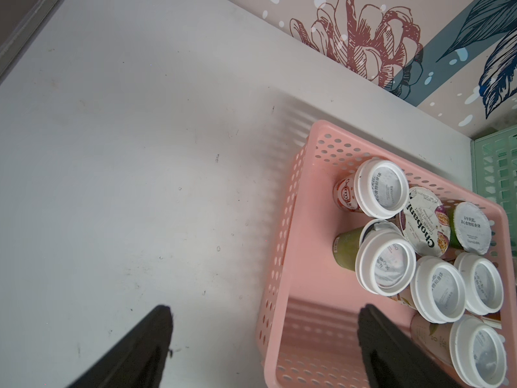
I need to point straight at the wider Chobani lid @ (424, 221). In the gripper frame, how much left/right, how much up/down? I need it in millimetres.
The sideways and vertical offset from the gripper's axis to the wider Chobani lid @ (424, 221) is 225 millimetres to the right and 89 millimetres down.
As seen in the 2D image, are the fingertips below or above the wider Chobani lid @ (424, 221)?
In the 2D image, the fingertips are below the wider Chobani lid @ (424, 221).
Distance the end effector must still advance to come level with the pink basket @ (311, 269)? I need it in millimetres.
Measured along the approach axis, the fingertips are short of the pink basket @ (311, 269) by 156 millimetres.
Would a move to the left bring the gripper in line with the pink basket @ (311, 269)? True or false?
false
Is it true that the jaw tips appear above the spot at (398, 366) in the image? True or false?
True.
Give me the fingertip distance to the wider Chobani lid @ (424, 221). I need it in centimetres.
Right now, the wider Chobani lid @ (424, 221) is 30.9 centimetres from the gripper tips.
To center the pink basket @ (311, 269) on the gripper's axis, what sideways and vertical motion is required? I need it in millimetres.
In the gripper's own frame, pointing the fingers straight at the pink basket @ (311, 269) calls for a shift of 62 millimetres to the right and 137 millimetres down.
